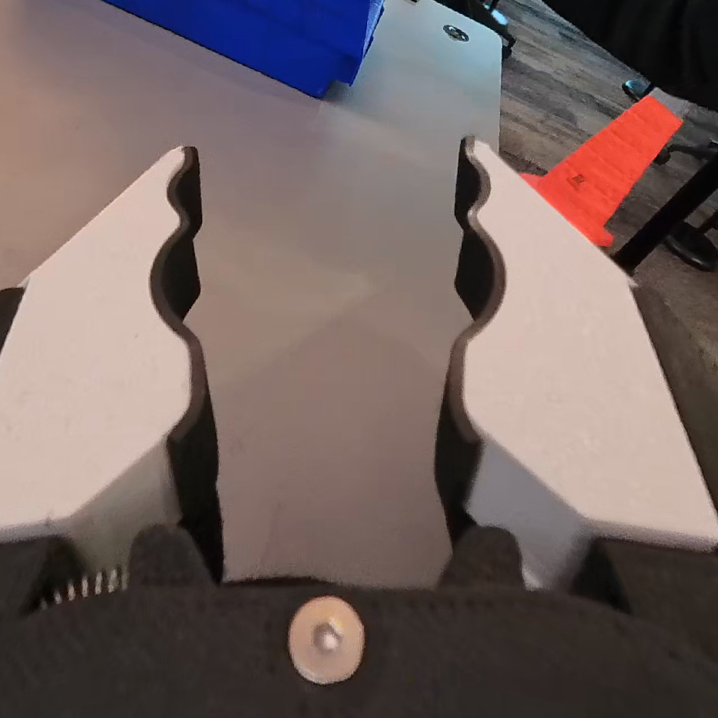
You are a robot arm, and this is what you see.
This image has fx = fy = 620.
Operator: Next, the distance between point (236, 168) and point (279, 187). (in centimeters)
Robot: 3.1
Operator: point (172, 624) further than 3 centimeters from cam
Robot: yep
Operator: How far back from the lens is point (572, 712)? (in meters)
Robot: 0.054
